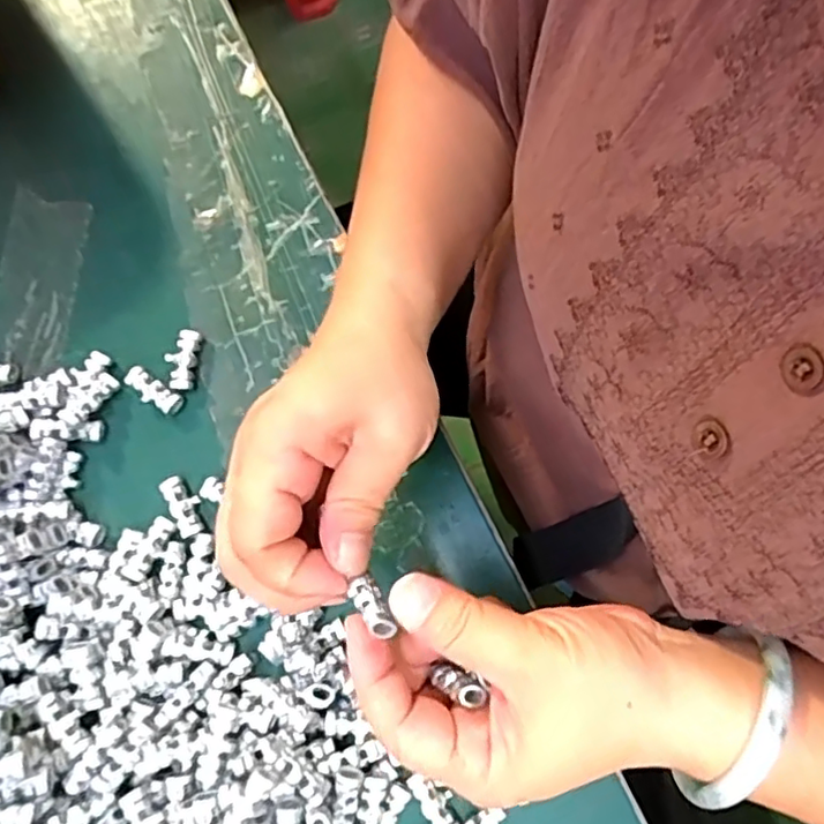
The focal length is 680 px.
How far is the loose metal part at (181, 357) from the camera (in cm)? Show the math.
Opposite edges: (189, 329), (175, 391)
Actual size ~ 3.2 cm
Size in pixels = sqrt((189 - 175)**2 + (391 - 329)**2) = 64 px
Depth = focal length * actual size / size in pixels = 680 * 3.2 / 64 = 34.0 cm
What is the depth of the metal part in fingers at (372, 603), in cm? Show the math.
Opposite edges: (355, 578), (391, 639)
Actual size ~ 2.5 cm
Size in pixels = sqrt((391 - 355)**2 + (639 - 578)**2) = 71 px
Depth = focal length * actual size / size in pixels = 680 * 2.5 / 71 = 23.9 cm
